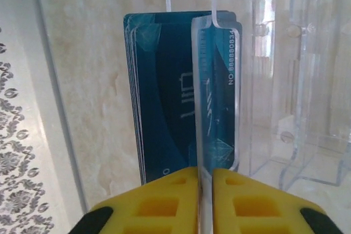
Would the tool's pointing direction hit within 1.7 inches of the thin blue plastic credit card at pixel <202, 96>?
yes
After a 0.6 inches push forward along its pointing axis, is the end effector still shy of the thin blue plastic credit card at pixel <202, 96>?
yes
